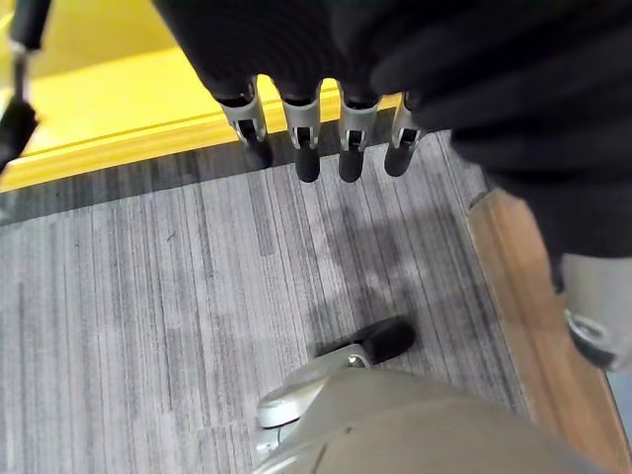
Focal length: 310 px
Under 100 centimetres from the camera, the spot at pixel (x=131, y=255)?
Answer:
yep
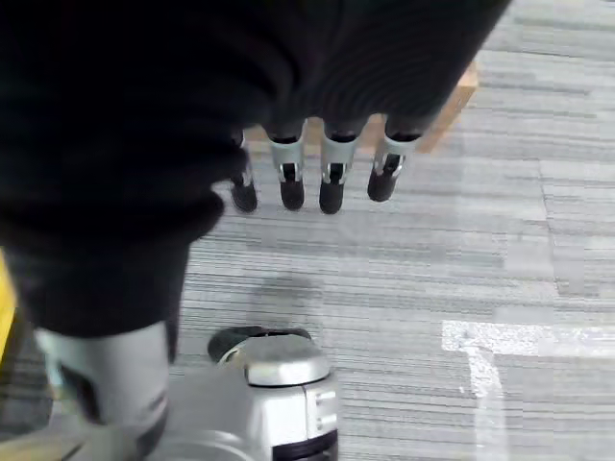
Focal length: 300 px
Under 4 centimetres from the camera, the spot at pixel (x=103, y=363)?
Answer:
nope
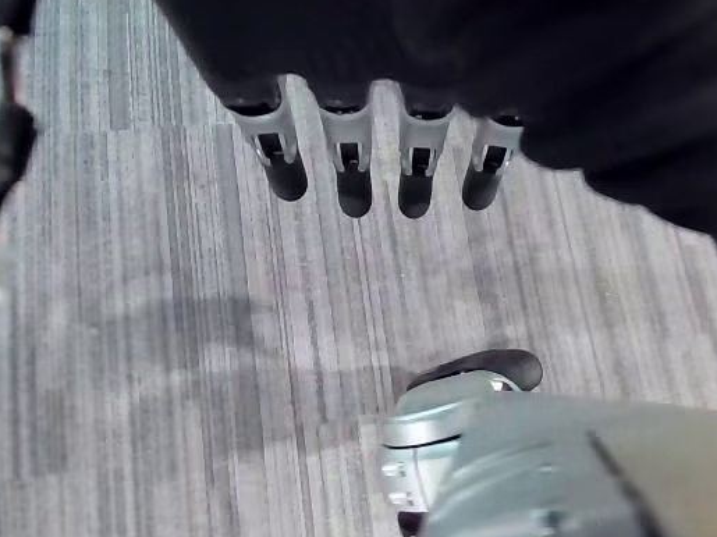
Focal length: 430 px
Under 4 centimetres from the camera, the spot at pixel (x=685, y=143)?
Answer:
nope
